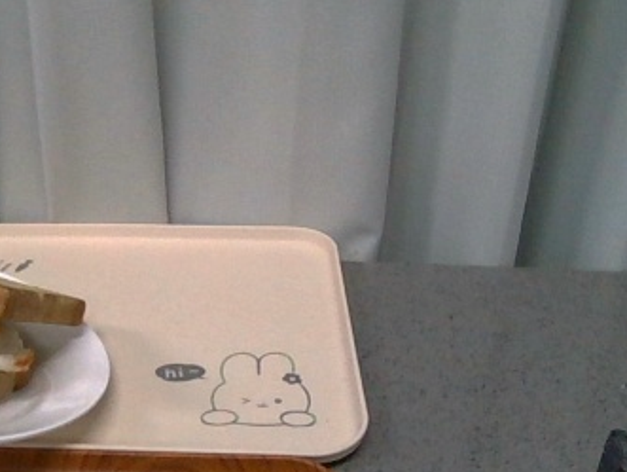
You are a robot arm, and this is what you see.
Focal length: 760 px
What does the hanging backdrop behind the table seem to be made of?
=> It seems to be made of fabric.
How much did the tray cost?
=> Can't tell from the photo.
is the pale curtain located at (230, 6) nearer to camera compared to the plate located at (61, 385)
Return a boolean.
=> False
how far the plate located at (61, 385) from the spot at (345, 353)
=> 0.188 meters.
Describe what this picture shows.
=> A pale peach tray with a cartoon bunny drawn on it sits on a dark grey surface in front of a light curtain, with part of a white plate of bread-like pieces at the left.
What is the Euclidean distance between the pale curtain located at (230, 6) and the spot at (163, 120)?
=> 0.102 meters.
